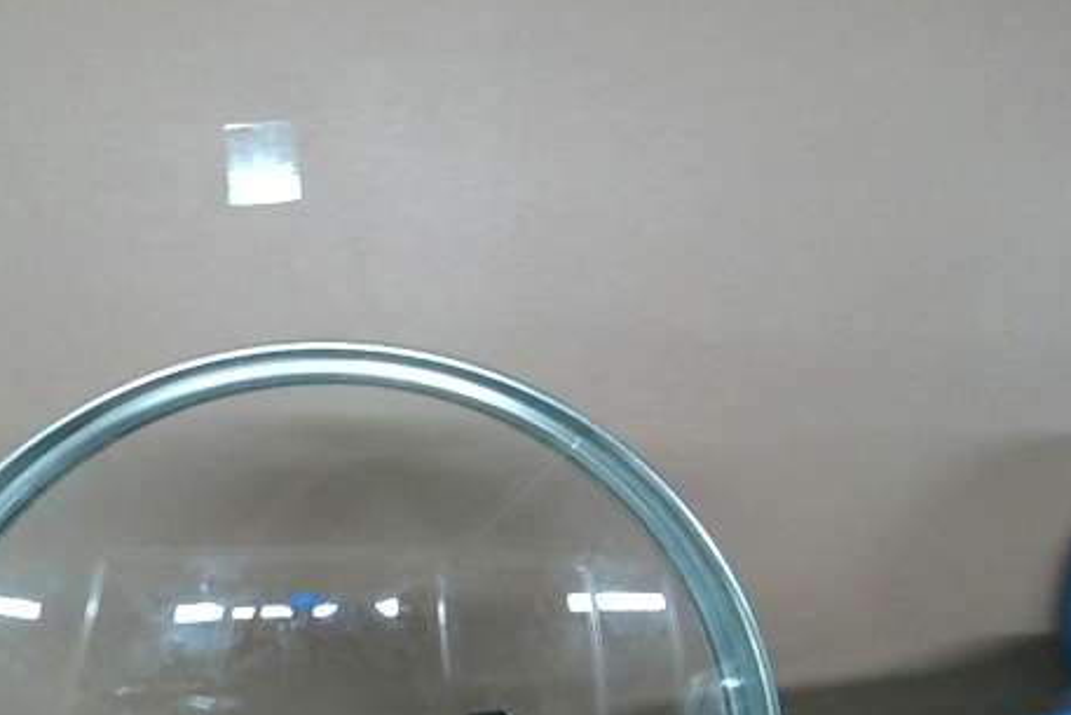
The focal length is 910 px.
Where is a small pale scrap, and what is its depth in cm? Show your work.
Location: (258, 146)
Edges: (261, 124), (265, 205)
Apparent span = √((265 - 261)² + (205 - 124)²) = 81 px
Actual span ≈ 3.0 cm
Distance = focal length · actual span / apparent span = 910 · 3.0 / 81 = 33.7 cm
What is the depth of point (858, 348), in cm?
34.8
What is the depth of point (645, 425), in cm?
35.0
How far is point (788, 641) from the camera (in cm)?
35.7
